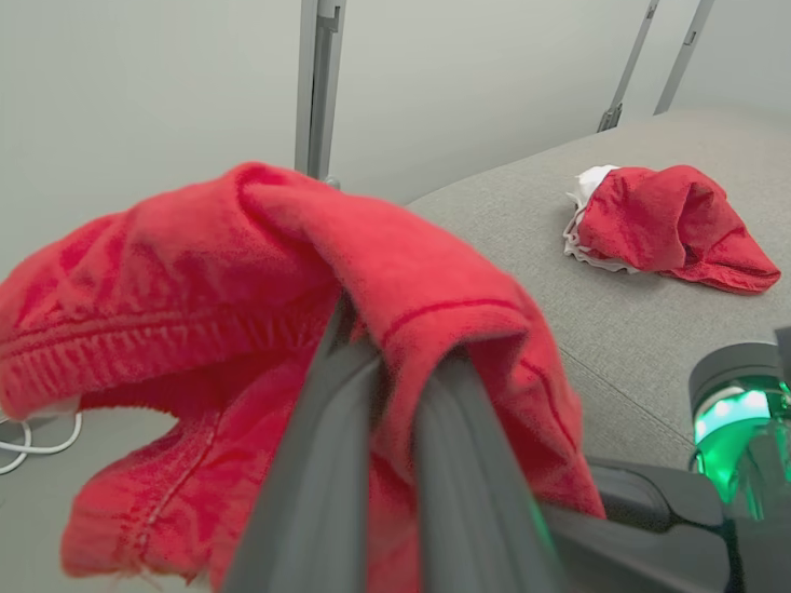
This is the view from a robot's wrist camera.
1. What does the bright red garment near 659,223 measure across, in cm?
~9.5 cm
